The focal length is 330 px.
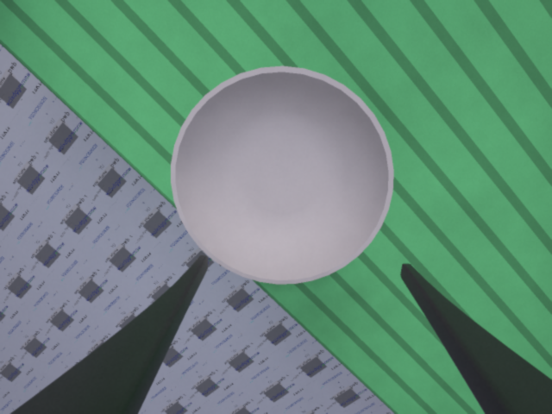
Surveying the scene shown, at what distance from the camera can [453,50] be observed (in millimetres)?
204

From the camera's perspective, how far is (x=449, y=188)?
231 mm

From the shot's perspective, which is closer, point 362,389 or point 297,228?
point 297,228

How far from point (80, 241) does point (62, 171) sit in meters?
0.262

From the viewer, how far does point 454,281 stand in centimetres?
25.3

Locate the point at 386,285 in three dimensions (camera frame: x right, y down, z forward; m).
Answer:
(0.087, 0.062, 0.258)

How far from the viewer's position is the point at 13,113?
107.7 cm

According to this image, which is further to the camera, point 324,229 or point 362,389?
point 362,389

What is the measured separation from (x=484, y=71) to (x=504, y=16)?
0.031 m

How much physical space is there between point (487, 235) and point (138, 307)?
1307 mm

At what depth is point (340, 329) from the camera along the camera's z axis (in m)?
0.274

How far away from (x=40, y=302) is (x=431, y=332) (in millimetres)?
1517

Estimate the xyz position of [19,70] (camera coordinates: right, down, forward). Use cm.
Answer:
(-81.1, -43.2, 103.2)

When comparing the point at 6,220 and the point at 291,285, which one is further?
the point at 6,220

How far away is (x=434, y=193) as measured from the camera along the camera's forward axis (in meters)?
0.233

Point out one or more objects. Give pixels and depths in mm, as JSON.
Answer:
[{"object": "bowl", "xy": [282, 175], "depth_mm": 232}]

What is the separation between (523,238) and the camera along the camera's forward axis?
0.238 metres

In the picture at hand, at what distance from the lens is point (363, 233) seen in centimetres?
21.4
